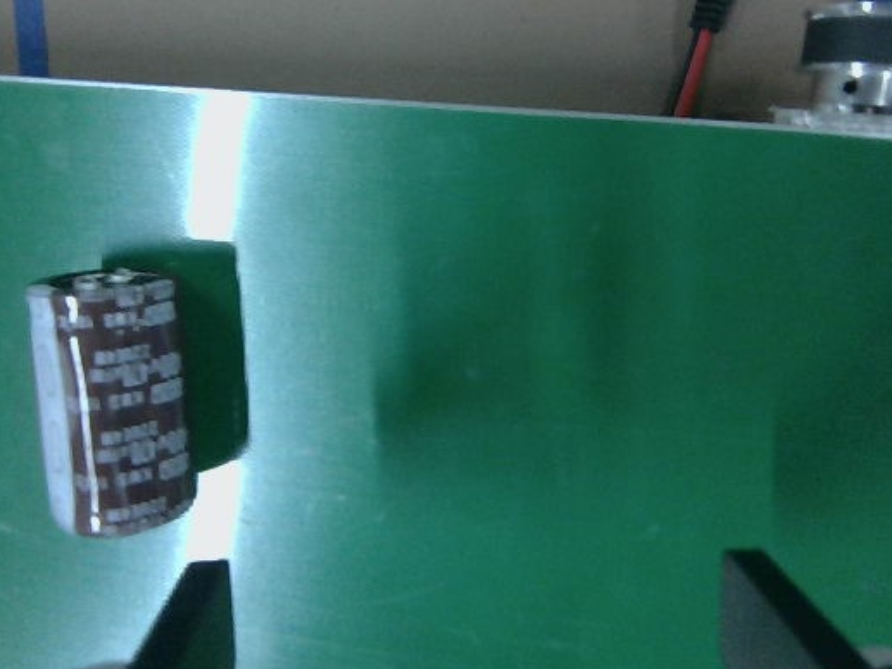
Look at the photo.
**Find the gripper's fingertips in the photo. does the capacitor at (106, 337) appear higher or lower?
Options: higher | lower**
higher

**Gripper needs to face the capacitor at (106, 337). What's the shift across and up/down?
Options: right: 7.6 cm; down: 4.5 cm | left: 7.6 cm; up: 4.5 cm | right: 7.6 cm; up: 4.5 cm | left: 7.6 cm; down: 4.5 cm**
left: 7.6 cm; up: 4.5 cm

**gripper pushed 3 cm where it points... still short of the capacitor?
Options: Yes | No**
No

